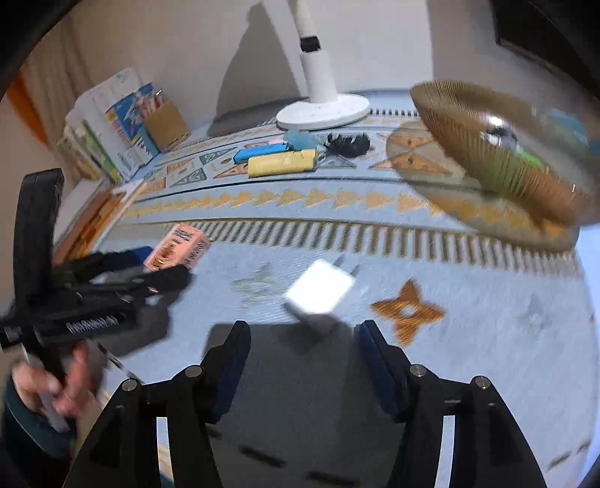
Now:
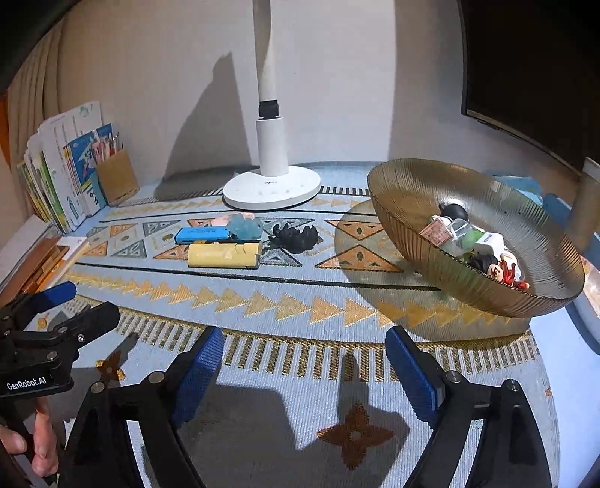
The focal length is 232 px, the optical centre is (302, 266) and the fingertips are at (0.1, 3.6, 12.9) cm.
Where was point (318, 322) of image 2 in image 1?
[373, 208]
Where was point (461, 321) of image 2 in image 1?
[506, 225]
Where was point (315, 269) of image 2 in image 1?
[369, 169]
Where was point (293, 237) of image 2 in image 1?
[346, 144]
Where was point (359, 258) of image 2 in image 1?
[410, 161]
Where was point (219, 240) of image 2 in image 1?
[277, 152]
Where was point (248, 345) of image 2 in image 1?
[308, 228]
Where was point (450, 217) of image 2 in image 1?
[497, 134]
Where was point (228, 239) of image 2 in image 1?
[285, 150]
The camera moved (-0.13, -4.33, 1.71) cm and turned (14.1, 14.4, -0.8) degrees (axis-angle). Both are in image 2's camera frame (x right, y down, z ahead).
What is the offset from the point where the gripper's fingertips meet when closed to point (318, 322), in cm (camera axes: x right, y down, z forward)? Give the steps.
In image 1: (373, 208)
Lens distortion: too large to triangulate
Depth by eye ≈ 17.4 cm
Right of the camera = (x − centre x) × depth / focal length = (318 − 302) × 17.4 / 232 = 1.2 cm
Down from the camera = (y − centre y) × depth / focal length = (322 − 266) × 17.4 / 232 = 4.2 cm
From the fingertips = (right, down, depth) − fingertips = (1.2, 4.2, 17.4) − (0.1, 3.6, 12.9) = (1.1, 0.6, 4.5) cm
Between the fingers? no
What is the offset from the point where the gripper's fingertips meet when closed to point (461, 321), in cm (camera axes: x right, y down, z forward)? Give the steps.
In image 1: (506, 225)
Lens distortion: too large to triangulate
Depth by eye ≈ 16.1 cm
Right of the camera ≈ 13.7 cm
Down from the camera ≈ 4.8 cm
From the fingertips = (right, down, depth) − fingertips = (13.7, 4.8, 16.1) − (0.1, 3.6, 12.9) = (13.6, 1.2, 3.2) cm
Between the fingers? no
